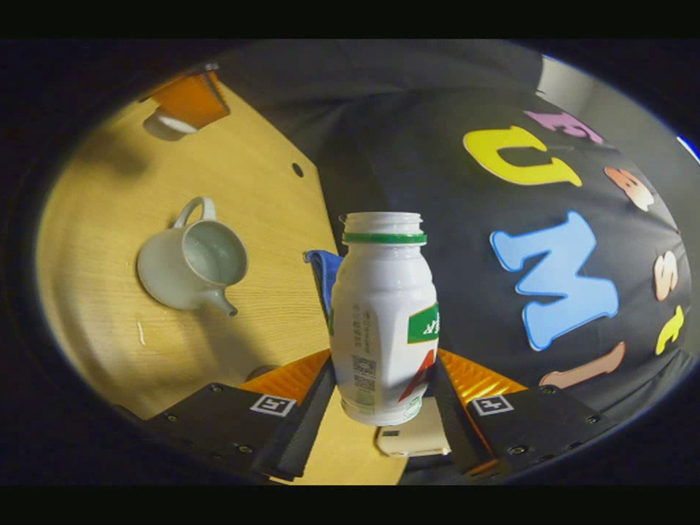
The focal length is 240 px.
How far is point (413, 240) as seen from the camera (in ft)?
0.327

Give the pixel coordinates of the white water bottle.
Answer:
(383, 321)

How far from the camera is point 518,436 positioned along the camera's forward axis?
3.9 centimetres

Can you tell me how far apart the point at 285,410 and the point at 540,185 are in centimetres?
69.7

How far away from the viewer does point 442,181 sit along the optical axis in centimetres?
53.4

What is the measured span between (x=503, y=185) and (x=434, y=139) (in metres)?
0.251

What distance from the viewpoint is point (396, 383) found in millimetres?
103

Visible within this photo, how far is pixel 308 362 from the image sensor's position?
0.122 meters

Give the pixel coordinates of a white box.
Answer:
(418, 436)

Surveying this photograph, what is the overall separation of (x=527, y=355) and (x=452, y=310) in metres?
0.249

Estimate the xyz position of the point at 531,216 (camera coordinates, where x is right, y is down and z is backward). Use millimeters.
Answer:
(415, -135, -434)

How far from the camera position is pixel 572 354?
37.8 centimetres

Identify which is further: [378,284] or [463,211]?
[463,211]

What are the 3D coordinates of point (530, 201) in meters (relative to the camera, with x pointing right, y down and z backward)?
(0.421, -0.181, -0.439)

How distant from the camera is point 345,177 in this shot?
0.623 metres

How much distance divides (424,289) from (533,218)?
52.9 centimetres

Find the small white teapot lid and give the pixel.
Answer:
(165, 124)

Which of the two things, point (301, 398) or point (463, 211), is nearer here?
point (301, 398)

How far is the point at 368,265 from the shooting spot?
10.1cm

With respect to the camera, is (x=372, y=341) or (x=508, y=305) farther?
(x=508, y=305)
